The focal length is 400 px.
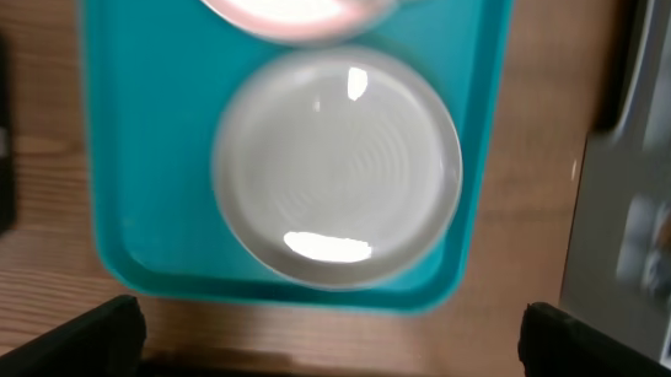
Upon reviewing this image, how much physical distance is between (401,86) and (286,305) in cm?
21.0

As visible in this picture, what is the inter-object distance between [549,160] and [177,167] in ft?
0.977

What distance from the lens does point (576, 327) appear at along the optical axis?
3.10 inches

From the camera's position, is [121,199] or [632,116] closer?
[632,116]

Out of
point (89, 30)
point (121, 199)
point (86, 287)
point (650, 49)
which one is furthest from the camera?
point (86, 287)

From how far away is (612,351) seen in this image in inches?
2.74

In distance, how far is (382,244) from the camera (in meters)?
0.331

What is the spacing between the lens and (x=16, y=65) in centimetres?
29.9

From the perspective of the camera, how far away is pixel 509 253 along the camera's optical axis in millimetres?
341

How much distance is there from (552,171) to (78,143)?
0.382m

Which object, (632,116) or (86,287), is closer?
(632,116)

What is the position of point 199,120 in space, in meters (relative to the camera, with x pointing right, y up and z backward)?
(-0.105, 0.052, -0.307)

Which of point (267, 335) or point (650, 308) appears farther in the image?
point (267, 335)

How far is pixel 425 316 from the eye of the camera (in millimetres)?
359

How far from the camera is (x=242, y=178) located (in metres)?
0.314

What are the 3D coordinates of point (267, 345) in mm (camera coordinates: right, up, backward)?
(-62, -144, -368)

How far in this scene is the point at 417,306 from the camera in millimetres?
336

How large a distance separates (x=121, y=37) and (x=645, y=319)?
41.3 cm

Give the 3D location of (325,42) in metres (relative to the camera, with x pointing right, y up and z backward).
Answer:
(-0.008, 0.105, -0.284)

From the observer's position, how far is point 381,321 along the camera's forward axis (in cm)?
36.1

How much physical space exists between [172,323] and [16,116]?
0.214 metres

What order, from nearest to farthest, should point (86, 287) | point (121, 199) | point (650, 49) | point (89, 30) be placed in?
point (650, 49) < point (89, 30) < point (121, 199) < point (86, 287)

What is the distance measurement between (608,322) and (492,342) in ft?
0.331
